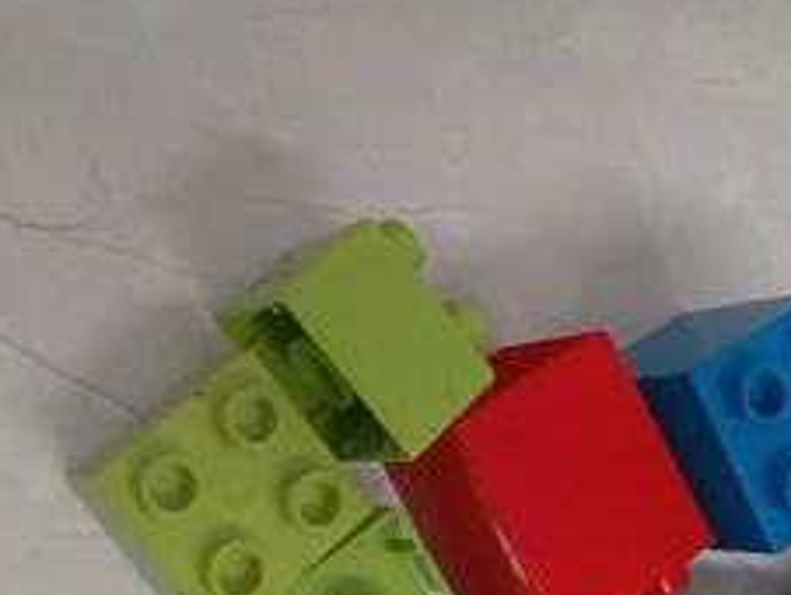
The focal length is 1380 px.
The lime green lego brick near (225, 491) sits 20.5 centimeters from the camera.
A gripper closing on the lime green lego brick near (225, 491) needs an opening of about 3.1 centimeters.
